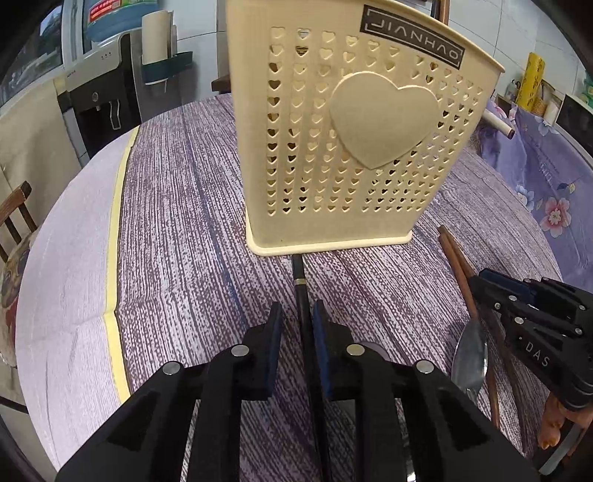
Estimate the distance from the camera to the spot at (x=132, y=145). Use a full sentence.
The depth at the spot at (x=132, y=145) is 24.7 cm.

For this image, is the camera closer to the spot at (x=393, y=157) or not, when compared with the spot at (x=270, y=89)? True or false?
False

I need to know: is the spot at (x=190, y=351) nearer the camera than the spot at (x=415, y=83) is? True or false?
False

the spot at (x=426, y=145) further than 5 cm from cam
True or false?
True

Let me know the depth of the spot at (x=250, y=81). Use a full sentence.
The z-distance from the camera to the spot at (x=250, y=81) is 6.4 cm.

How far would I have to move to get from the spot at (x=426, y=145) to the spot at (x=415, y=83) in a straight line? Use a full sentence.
The distance from the spot at (x=426, y=145) to the spot at (x=415, y=83) is 3.8 cm.

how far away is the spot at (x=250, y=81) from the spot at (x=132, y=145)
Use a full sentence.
The 3D distance between the spot at (x=132, y=145) and the spot at (x=250, y=81) comes to 30.8 cm.

